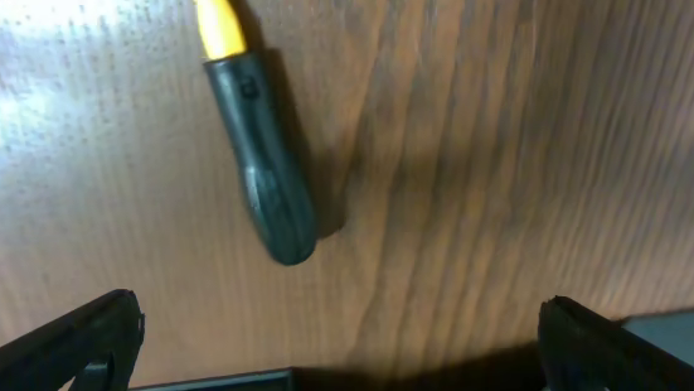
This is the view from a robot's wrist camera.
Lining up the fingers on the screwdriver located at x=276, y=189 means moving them 0.021 m to the left and 0.006 m up.
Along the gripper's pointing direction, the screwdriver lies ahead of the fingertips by 0.050 m.
